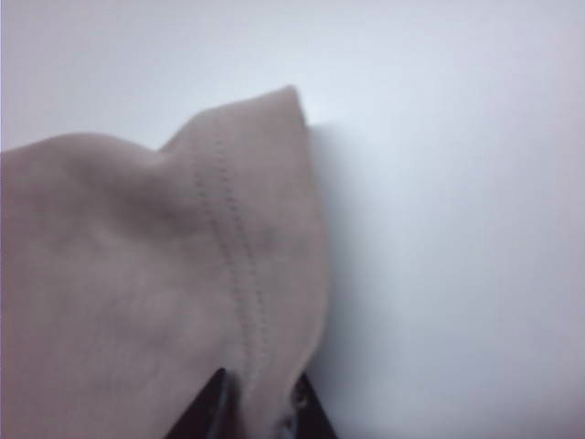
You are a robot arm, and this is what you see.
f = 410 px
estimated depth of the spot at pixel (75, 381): 14 cm
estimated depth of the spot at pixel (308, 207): 12 cm
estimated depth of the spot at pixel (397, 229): 12 cm
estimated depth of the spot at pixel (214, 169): 12 cm
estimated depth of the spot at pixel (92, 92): 16 cm
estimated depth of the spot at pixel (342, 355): 12 cm
